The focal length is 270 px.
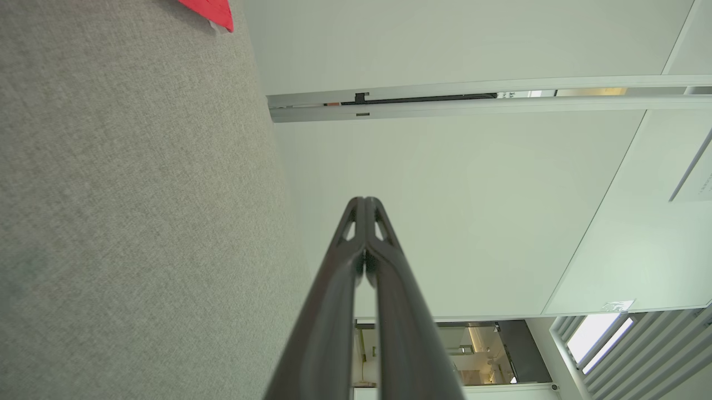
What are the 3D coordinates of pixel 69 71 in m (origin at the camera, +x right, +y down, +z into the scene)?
(-0.140, -0.058, 0.125)

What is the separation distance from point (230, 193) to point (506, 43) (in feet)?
2.226

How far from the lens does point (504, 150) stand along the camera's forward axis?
75.5 centimetres

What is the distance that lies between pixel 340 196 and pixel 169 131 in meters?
0.690

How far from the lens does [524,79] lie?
2.144 feet

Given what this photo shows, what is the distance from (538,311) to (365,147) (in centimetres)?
102.3

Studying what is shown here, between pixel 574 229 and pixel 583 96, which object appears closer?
pixel 583 96

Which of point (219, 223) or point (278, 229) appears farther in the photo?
point (278, 229)

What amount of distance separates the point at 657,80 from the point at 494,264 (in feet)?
2.278

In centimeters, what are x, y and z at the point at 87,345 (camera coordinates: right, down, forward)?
(-13.9, 8.1, 13.3)

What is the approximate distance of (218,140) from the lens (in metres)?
0.244

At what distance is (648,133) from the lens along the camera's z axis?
67.8 cm

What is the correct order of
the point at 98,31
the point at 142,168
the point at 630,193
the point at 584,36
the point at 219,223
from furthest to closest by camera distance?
1. the point at 630,193
2. the point at 584,36
3. the point at 219,223
4. the point at 142,168
5. the point at 98,31

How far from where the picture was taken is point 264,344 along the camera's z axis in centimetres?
32.4

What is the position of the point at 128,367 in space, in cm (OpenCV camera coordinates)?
(-13.5, 10.6, 15.4)

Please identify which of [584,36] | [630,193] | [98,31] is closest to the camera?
[98,31]

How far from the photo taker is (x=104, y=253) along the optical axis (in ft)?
0.468

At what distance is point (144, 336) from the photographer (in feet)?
0.541

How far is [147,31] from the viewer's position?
6.66 inches

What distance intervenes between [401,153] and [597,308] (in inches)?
42.30

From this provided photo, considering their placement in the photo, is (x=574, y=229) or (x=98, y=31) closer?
(x=98, y=31)

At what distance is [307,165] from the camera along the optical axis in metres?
0.817

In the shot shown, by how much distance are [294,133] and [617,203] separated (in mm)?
986
